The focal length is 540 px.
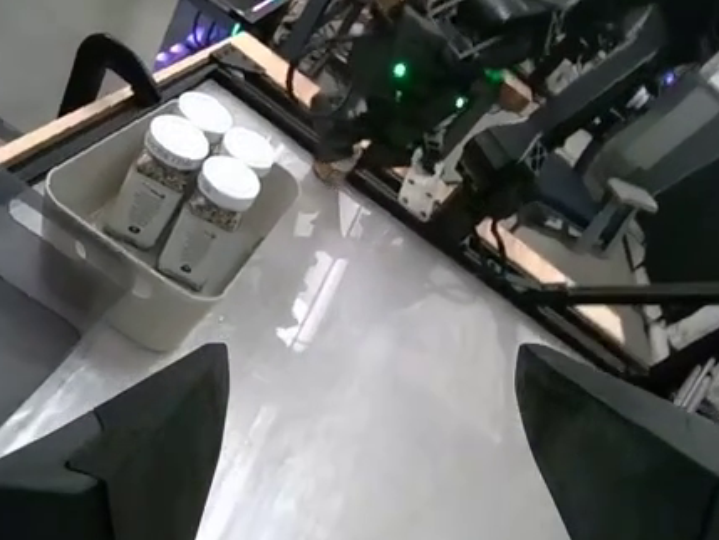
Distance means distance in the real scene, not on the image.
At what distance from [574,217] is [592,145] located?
49.6cm

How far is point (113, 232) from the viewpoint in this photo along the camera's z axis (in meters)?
0.437

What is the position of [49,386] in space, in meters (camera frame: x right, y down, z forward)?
(-0.199, 0.075, 0.335)

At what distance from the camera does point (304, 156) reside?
68.3 centimetres

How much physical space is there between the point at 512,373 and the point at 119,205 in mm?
459

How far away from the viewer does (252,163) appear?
1.374ft

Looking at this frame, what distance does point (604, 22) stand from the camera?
531mm

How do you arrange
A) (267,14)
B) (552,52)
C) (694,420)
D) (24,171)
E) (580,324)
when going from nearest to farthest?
(694,420)
(24,171)
(552,52)
(580,324)
(267,14)

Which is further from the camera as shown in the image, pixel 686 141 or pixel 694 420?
pixel 686 141

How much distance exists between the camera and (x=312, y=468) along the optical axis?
408 millimetres

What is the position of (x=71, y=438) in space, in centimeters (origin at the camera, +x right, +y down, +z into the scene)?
(-3.5, 2.1, 6.4)

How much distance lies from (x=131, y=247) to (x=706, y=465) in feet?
1.466

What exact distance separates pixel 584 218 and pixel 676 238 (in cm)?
171.4

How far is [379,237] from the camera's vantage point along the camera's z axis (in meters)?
0.662

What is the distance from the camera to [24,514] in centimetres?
4.3

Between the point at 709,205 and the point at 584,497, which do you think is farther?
the point at 709,205

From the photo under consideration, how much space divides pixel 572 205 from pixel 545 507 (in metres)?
1.795

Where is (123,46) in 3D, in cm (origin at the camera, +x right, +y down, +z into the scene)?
(-23.7, -22.5, 53.1)

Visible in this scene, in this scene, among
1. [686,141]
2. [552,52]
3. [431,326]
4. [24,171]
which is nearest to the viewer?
[24,171]

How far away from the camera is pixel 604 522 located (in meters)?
0.081

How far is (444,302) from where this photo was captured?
65.2 centimetres

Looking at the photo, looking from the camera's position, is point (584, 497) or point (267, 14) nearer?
point (584, 497)

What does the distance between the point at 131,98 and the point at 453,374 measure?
1.443ft
